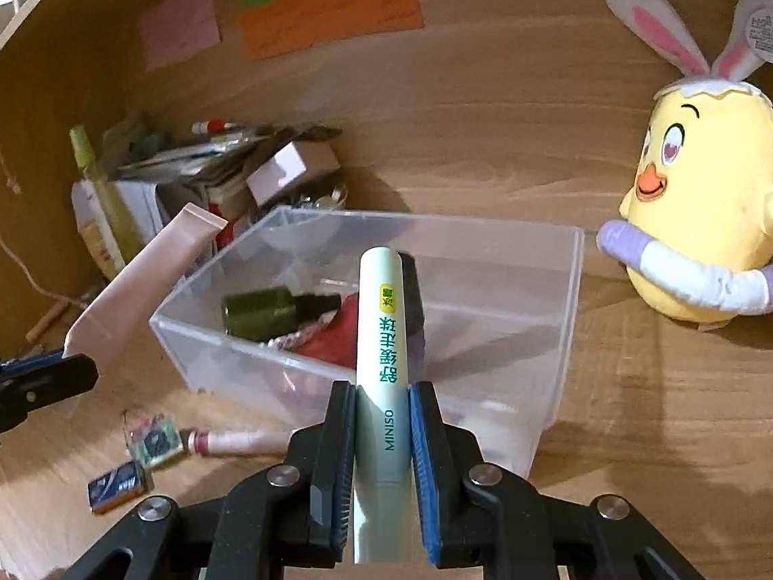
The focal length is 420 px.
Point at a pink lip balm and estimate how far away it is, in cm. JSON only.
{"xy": [234, 442], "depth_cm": 24.1}
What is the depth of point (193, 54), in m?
0.42
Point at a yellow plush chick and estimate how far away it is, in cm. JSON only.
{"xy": [715, 209], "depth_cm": 18.4}
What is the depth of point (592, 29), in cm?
26.8
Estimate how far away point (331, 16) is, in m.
0.35
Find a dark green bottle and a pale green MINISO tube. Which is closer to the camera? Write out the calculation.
Dark green bottle: pixel (263, 311), depth ≈ 29.9 cm
Pale green MINISO tube: pixel (380, 331), depth ≈ 12.7 cm
Compare the depths: 12.7 < 29.9
Closer to the camera: pale green MINISO tube
